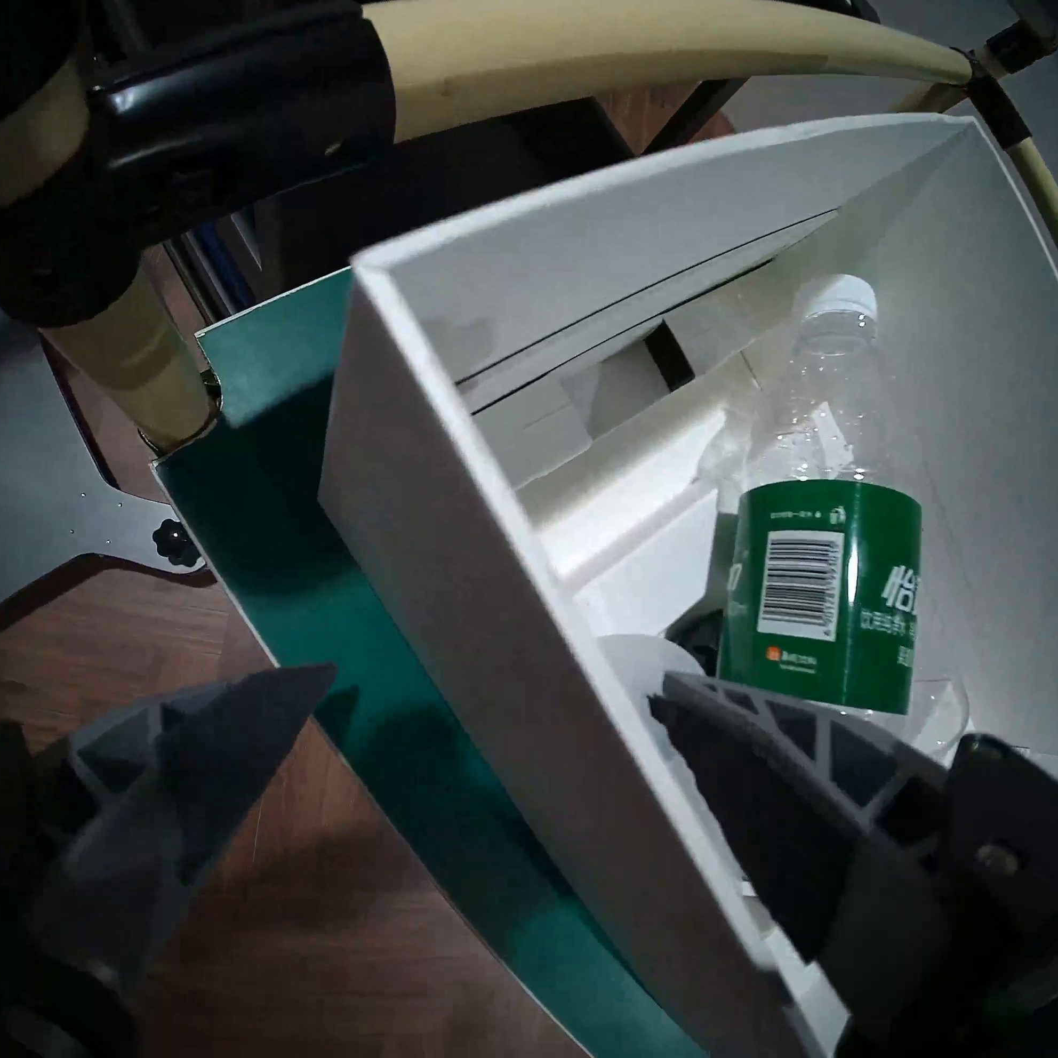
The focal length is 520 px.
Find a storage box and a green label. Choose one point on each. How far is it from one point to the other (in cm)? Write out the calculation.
Storage box: at (891, 200), depth: about 15.7 cm
Green label: at (824, 578), depth: about 14.2 cm
Offset across the image: about 14.3 cm
Depth offset = 15.7 - 14.2 = 1.5 cm
Distance = sqrt(offset across the image^2 + depth offset^2) = sqrt(14.3^2 + 1.5^2) = 14.4 cm
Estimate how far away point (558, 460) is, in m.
0.168
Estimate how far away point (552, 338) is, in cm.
12.8
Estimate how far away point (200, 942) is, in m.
0.775
